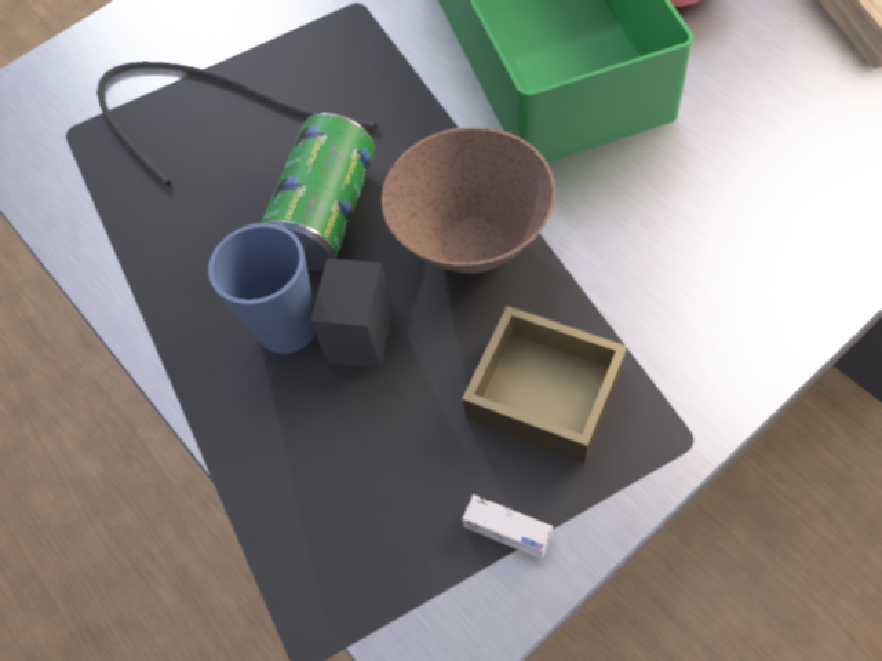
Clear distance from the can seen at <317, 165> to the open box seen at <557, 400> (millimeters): 149
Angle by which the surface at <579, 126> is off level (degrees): 90
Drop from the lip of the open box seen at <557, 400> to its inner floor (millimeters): 30
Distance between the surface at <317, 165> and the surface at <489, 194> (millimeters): 145
